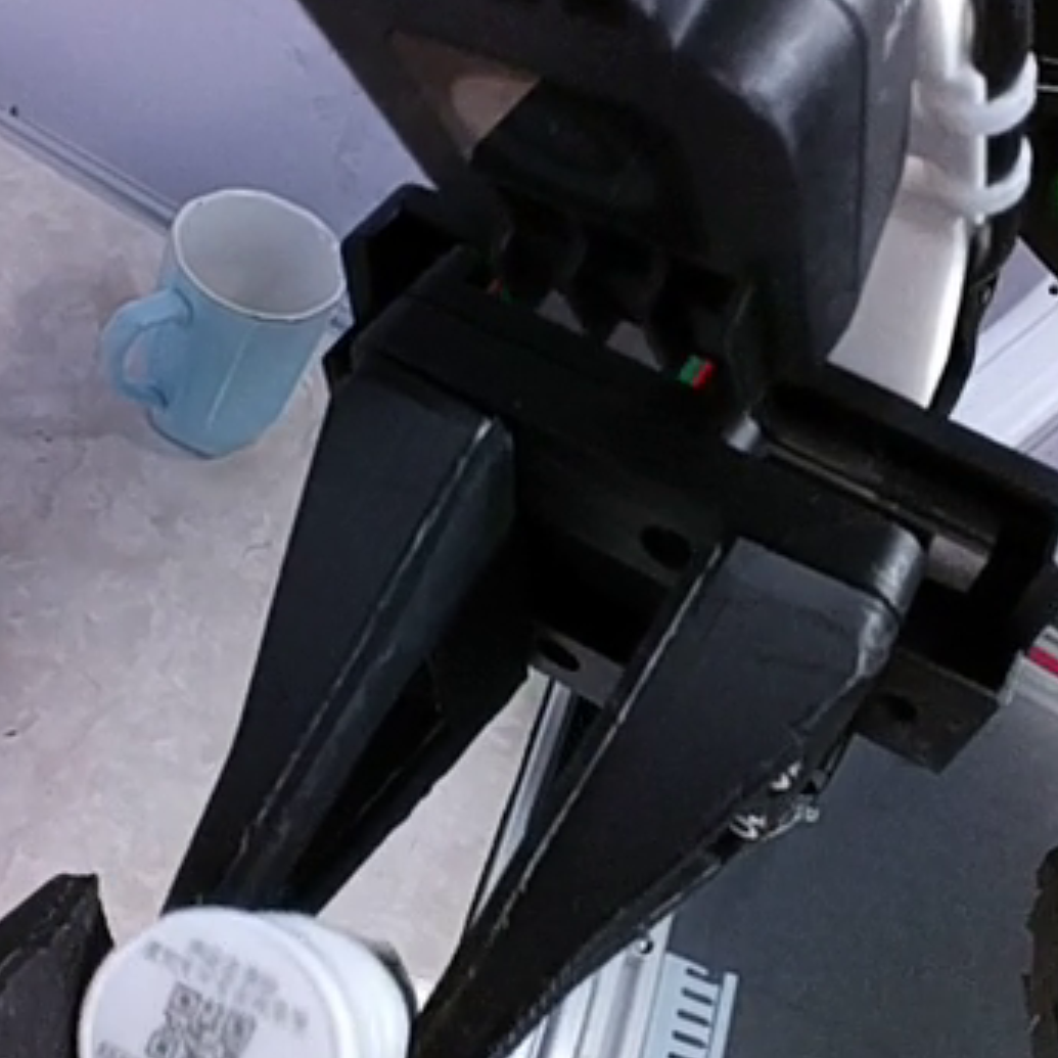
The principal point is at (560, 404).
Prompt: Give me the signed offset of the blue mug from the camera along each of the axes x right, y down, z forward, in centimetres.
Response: (-13.6, -3.3, 43.7)

